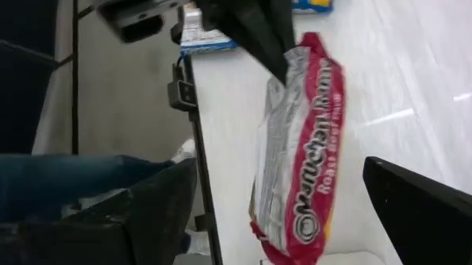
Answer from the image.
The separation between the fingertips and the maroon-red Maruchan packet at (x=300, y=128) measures 3.6 cm.
